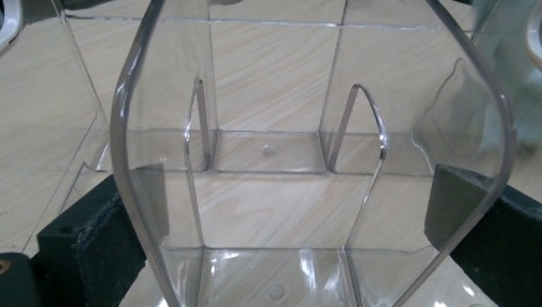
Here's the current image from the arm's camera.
Camera-to-spot at column 365, row 124 range? A rough figure will do. Tell me briefly.
Answer:
About 257mm from the camera.
Camera-to-curved wall at column 309, row 165 range? A rough figure will do. Tell me briefly.
Answer:
About 225mm from the camera.
Camera-to-spot at column 13, row 121 range? A rough figure will do. Tell me briefly.
Answer:
About 243mm from the camera.
